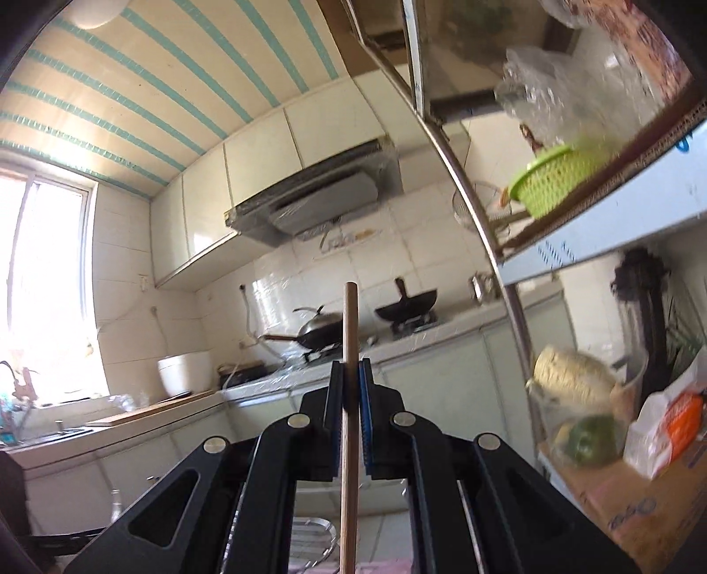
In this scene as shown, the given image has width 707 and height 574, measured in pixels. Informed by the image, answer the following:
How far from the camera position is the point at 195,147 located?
1.396m

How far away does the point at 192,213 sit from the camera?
4.847ft

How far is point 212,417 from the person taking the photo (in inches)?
41.17

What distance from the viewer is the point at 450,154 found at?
19.76 inches

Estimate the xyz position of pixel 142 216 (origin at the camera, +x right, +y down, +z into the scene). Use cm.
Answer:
(-157.8, -63.1, 154.0)

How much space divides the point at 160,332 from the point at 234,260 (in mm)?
712

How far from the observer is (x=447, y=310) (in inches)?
58.45

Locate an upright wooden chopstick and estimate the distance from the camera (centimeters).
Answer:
[350, 335], 12.8 centimeters

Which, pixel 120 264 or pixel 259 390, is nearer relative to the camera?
pixel 259 390

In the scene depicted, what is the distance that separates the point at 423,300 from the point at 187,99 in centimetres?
170.1

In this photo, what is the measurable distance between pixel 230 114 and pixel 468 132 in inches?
54.53

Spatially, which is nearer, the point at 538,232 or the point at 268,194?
the point at 538,232

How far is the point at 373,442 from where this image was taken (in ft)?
0.244

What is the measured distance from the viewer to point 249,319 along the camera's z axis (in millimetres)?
1795

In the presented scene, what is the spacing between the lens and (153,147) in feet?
3.922

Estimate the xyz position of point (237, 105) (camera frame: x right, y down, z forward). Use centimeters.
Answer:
(-68.9, -117.8, 122.9)

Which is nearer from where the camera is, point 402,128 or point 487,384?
point 487,384

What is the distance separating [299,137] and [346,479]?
5.213 ft
